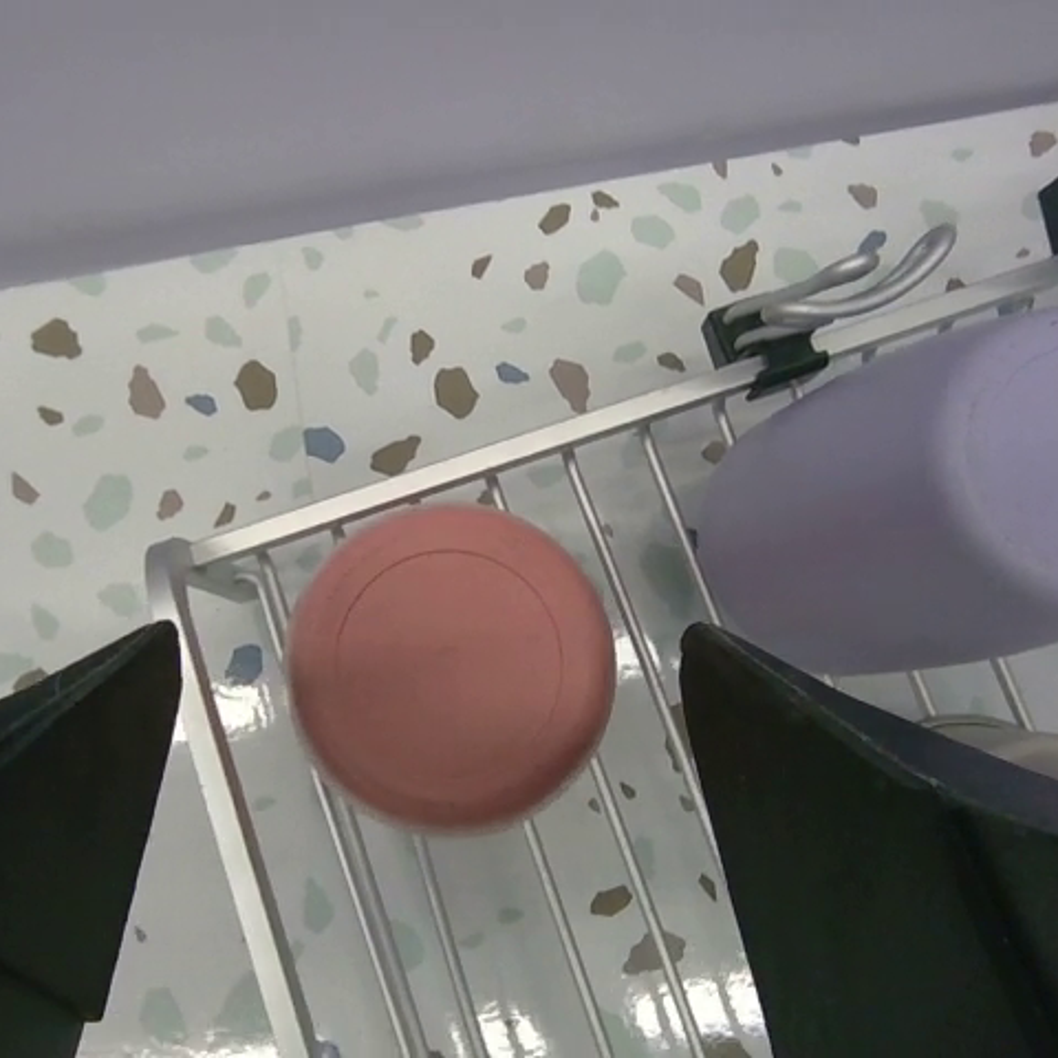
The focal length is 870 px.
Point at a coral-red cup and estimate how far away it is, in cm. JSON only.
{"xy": [450, 662], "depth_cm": 14.0}
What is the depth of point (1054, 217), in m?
0.241
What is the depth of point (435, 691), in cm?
14.0
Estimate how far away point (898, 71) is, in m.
0.294
